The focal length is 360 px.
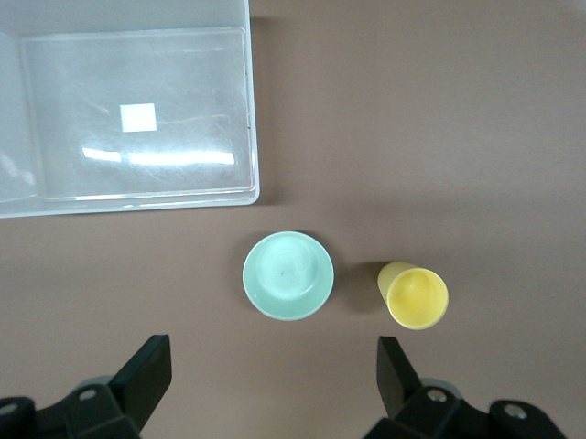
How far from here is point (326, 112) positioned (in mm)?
484

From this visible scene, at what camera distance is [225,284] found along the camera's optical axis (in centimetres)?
50.9

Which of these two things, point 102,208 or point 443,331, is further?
point 443,331

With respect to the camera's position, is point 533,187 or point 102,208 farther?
point 533,187

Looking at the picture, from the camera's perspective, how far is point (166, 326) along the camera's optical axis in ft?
1.678

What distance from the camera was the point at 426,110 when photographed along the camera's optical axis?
488 mm

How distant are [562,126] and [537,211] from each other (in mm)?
123

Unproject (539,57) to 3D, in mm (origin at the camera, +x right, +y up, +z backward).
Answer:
(336, 229, -485)

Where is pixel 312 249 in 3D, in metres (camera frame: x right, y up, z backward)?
(0.024, -0.036, -0.500)

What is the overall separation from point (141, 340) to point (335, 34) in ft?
1.669

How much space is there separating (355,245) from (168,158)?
288 millimetres

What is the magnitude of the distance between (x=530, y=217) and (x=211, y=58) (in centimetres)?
50.0

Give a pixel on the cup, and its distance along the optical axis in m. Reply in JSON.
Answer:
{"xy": [417, 295], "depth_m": 0.472}

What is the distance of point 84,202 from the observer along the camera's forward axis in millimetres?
486

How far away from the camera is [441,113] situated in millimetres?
489

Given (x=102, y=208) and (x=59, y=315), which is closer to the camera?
(x=102, y=208)

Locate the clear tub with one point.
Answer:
(183, 91)

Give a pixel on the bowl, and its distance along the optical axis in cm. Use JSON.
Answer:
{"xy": [287, 275], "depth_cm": 50.8}

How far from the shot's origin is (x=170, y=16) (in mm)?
432

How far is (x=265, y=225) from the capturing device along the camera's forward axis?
1.643 feet
